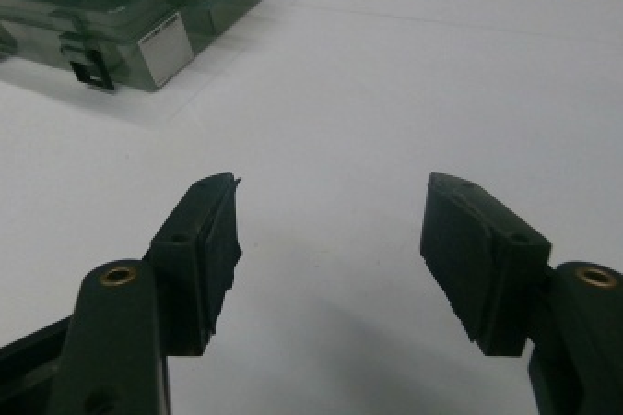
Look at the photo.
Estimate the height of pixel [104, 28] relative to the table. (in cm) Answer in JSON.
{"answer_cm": 4.1}
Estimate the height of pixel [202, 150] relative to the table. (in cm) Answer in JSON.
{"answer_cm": 0.0}
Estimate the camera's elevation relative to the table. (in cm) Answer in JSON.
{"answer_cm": 13.0}
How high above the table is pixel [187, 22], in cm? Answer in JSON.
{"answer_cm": 2.3}
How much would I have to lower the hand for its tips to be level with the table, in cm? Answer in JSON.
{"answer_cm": 3.9}
